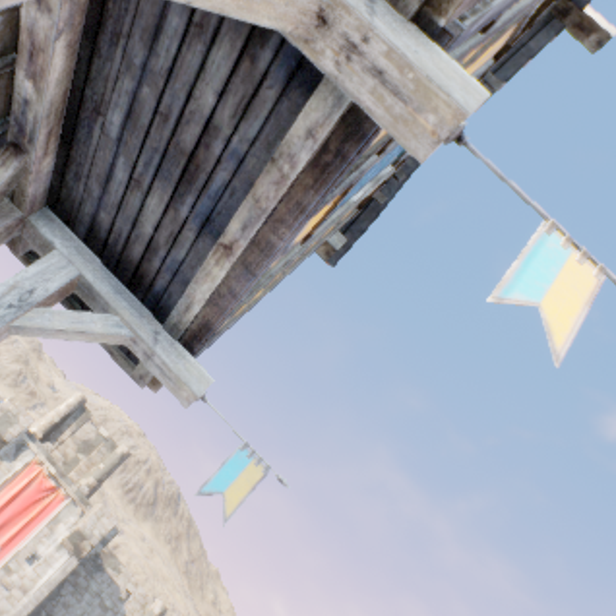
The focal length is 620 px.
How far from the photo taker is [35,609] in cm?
3304

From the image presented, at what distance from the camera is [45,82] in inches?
128

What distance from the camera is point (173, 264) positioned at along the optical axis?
12.8ft

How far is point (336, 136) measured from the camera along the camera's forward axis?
277 cm

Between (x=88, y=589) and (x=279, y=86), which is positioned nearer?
(x=279, y=86)

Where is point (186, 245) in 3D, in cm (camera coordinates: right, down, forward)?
(-76, -39, 372)

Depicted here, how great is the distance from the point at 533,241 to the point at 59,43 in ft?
8.16

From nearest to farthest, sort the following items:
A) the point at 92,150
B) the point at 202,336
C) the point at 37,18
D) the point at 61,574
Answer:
the point at 37,18 < the point at 92,150 < the point at 202,336 < the point at 61,574

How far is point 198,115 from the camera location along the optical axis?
122 inches

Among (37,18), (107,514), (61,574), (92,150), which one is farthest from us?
(107,514)

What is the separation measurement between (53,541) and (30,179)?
1321 inches

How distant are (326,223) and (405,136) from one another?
256 cm

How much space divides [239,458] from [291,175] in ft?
7.17

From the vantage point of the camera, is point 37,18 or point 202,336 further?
point 202,336

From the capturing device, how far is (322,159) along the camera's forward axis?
288cm

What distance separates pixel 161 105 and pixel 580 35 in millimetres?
5942

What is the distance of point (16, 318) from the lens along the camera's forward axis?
12.6 feet

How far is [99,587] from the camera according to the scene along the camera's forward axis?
35.5 m

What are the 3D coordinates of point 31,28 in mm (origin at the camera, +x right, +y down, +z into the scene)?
(-1457, -1476, 3060)

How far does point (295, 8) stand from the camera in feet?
7.11

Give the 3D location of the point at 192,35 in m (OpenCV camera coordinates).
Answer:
(-0.55, -1.27, 2.84)

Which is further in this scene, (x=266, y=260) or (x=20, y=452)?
(x=20, y=452)

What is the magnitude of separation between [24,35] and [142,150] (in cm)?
86
